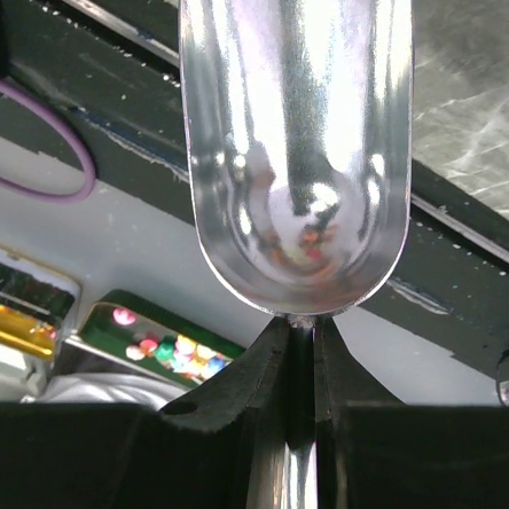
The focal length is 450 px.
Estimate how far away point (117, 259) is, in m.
0.422
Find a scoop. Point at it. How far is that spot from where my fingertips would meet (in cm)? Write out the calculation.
Where the fingertips would meet: pixel (303, 324), depth ≈ 14.9 cm
Scoop: pixel (296, 81), depth ≈ 11.8 cm
Ahead = object depth - fingertip depth = 11.8 - 14.9 = -3.1 cm
Right of the fingertips ≈ -0.1 cm
Down from the fingertips ≈ -6.7 cm
Distance = √(ahead² + right² + down²) = √((-3.1)² + (-0.1)² + (-6.7)²) = 7.4 cm
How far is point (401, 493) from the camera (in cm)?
3.0
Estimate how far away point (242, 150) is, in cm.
12.4
